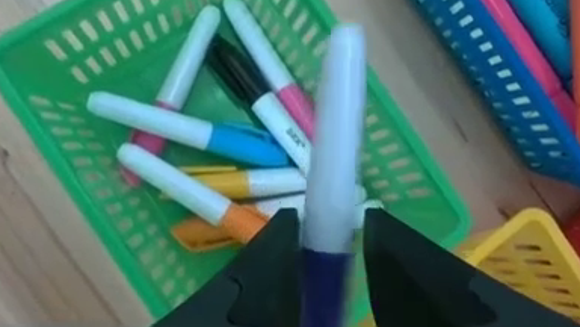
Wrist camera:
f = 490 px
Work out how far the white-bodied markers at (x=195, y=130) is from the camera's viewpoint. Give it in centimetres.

20.7 centimetres

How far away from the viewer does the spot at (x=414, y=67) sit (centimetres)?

24.8 centimetres

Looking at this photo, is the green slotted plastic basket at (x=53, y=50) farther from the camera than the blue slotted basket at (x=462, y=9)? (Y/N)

N

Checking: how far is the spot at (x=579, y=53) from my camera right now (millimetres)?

223 millimetres

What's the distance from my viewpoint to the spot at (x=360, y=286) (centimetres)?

18.4 centimetres

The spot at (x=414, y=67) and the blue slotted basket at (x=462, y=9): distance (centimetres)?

4.4 centimetres

